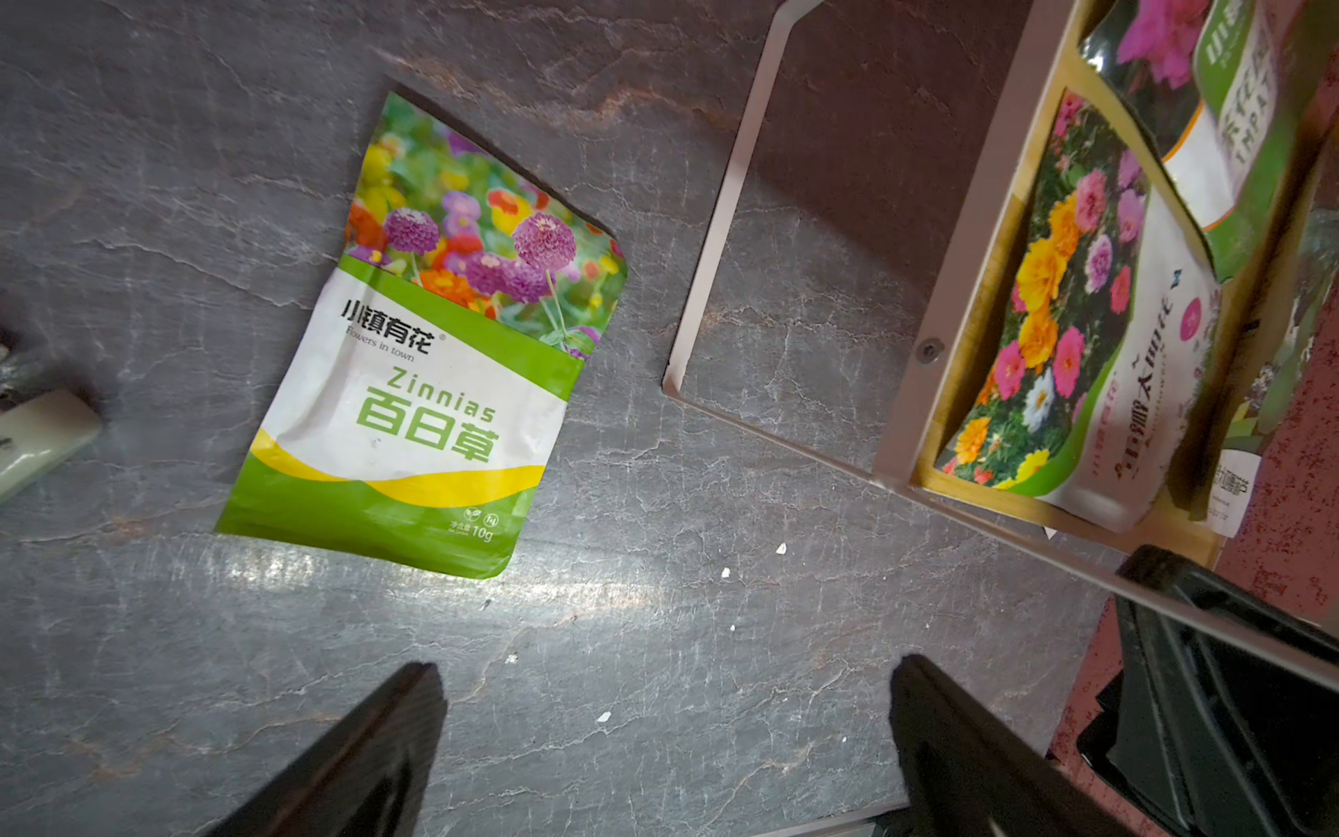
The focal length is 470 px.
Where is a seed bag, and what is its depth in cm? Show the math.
Location: (402, 446)
Endpoints: (361, 553), (513, 171)
Apparent span = √((513 − 361)² + (553 − 171)²) = 411 px
True span ≈ 17.3 cm
Depth = focal length × true span ÷ apparent span = 470 × 17.3 ÷ 411 = 19.8 cm
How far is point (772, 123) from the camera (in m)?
0.268
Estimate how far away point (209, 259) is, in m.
0.178
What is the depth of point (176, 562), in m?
0.192
